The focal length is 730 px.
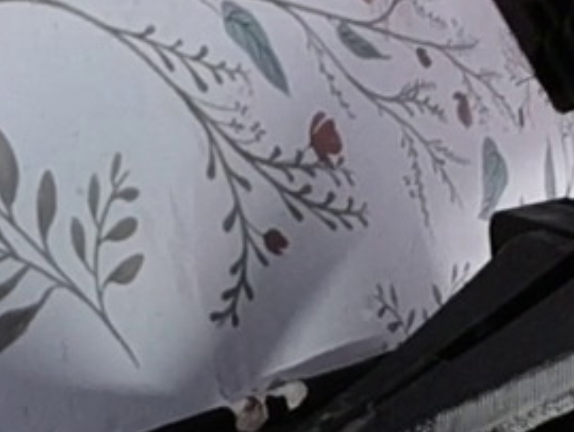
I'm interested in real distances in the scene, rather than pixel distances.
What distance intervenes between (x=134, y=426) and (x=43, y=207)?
36 millimetres

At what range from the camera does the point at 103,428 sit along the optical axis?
0.102 m

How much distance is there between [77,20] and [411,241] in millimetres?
101

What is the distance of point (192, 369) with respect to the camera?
0.117m

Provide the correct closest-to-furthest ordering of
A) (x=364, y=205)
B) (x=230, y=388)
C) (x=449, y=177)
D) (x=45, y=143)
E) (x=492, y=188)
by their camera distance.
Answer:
(x=45, y=143)
(x=230, y=388)
(x=364, y=205)
(x=449, y=177)
(x=492, y=188)

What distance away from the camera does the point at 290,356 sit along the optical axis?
137 millimetres

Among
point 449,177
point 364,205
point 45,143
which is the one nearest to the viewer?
point 45,143

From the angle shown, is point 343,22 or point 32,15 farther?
point 343,22

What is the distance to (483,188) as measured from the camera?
22.0 cm

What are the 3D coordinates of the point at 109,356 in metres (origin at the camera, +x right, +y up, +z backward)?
(-0.027, -0.021, -0.105)

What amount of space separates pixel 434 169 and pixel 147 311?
108mm

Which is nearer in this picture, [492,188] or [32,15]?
[32,15]

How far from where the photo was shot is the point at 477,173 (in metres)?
0.218

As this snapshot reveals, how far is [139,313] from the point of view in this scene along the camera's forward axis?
11.1 centimetres

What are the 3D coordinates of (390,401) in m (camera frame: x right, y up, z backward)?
(0.016, -0.028, -0.106)

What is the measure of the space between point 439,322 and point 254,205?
4.1cm

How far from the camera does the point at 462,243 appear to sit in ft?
0.661

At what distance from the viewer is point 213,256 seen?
0.126 metres

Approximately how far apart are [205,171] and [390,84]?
7.6 centimetres

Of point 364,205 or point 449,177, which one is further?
point 449,177

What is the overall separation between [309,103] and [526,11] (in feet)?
0.188

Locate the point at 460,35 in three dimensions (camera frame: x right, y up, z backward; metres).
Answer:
(0.057, 0.059, -0.229)

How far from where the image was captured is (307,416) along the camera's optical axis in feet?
0.386
